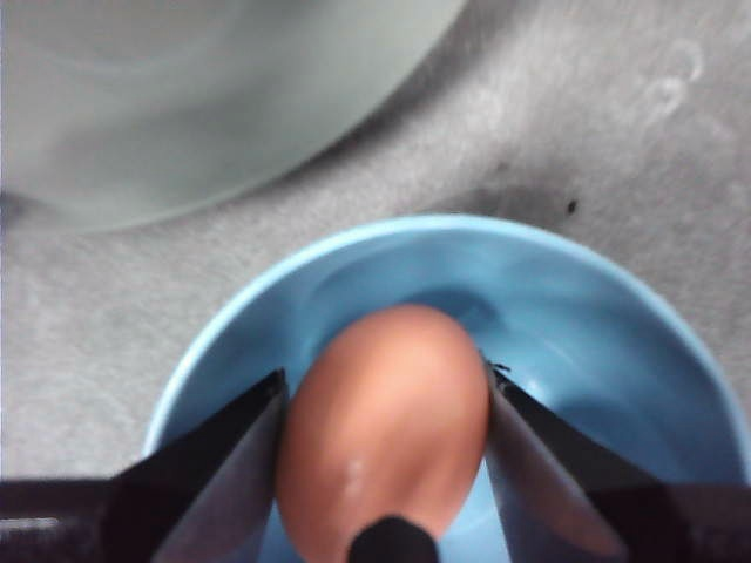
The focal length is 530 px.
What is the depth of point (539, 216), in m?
0.160
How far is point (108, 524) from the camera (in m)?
0.059
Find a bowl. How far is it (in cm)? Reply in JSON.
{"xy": [588, 339], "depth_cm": 12.5}
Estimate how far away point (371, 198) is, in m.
0.160
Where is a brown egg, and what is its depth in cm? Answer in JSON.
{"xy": [387, 427], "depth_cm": 9.9}
